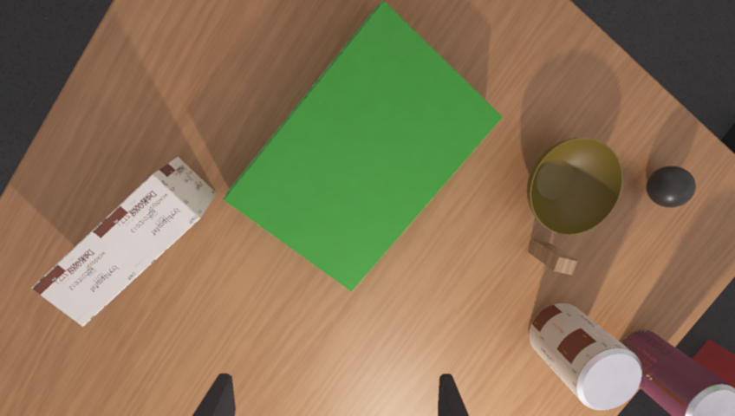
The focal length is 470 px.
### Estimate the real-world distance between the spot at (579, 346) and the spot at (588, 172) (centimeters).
19.0

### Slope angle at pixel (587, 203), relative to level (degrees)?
50

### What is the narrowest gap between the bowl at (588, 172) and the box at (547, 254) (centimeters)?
2.1

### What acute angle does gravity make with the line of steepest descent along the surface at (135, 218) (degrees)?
90

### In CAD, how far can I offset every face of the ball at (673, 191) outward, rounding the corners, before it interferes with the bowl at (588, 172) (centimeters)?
5.5

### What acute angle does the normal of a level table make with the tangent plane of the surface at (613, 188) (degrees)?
17

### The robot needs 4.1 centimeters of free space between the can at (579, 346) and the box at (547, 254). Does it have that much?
yes

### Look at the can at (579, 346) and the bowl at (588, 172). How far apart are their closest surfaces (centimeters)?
10.3

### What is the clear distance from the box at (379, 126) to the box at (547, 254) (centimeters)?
14.7

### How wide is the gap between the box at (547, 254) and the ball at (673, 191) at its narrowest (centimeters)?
12.1

